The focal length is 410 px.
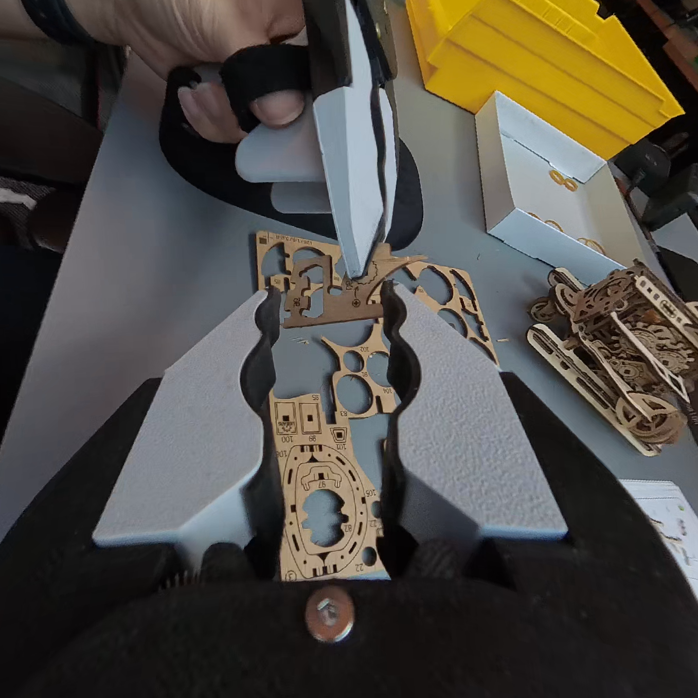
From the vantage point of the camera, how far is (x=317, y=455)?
199 mm

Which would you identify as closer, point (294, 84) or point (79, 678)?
point (79, 678)

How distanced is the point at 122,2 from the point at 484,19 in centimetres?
31.9

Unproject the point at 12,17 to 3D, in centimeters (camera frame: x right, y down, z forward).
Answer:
(-16.6, -16.4, 18.9)

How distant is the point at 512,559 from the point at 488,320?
0.863ft

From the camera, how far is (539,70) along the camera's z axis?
40.3 cm

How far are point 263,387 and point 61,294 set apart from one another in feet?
0.431

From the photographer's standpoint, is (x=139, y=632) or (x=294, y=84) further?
(x=294, y=84)

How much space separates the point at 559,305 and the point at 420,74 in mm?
306

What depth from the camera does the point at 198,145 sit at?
8.92 inches

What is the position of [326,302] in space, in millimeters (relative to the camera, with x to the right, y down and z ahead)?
(-10, -21, 170)

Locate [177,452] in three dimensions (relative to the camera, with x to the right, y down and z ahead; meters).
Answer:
(-0.032, 0.018, 0.076)

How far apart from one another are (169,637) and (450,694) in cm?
3.2

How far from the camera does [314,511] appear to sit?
192 millimetres

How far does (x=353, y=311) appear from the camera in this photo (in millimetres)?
167

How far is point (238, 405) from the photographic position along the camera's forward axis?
8.6 cm

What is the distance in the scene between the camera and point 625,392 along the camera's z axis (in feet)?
0.925

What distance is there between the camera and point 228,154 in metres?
0.232

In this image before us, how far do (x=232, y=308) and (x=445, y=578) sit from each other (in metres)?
0.181

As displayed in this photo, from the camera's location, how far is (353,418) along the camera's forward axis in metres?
0.219
